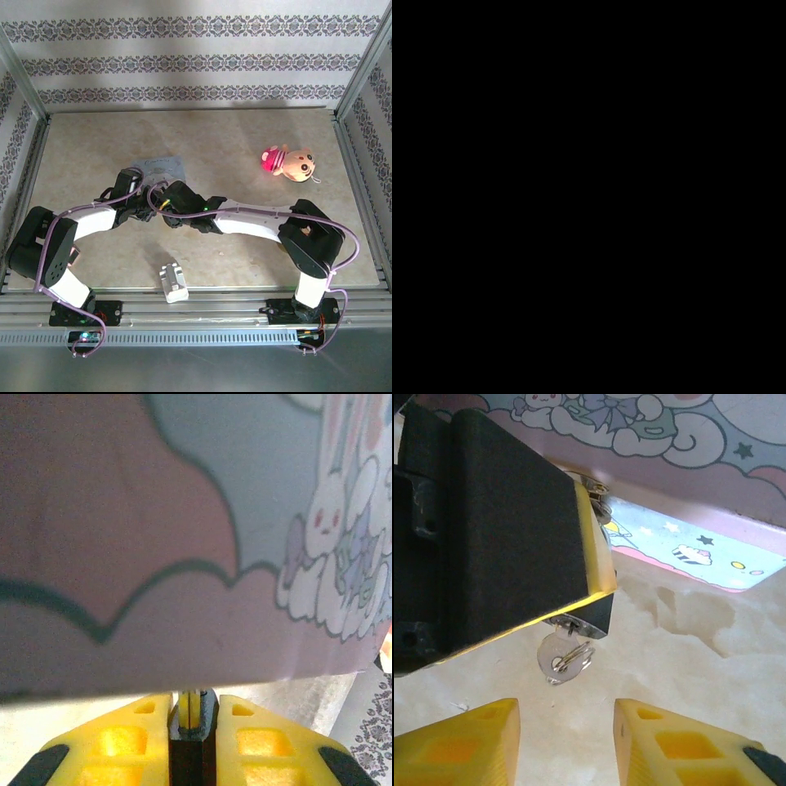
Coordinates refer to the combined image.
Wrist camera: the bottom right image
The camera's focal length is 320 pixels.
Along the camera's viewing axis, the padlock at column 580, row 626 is 0.116 m out.
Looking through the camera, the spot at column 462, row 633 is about 0.062 m away.
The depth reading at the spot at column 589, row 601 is 0.089 m.
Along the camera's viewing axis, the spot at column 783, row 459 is 0.102 m out.
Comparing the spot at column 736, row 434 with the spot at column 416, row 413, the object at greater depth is the spot at column 736, row 434.
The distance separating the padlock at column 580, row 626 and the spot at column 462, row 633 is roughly 0.058 m.
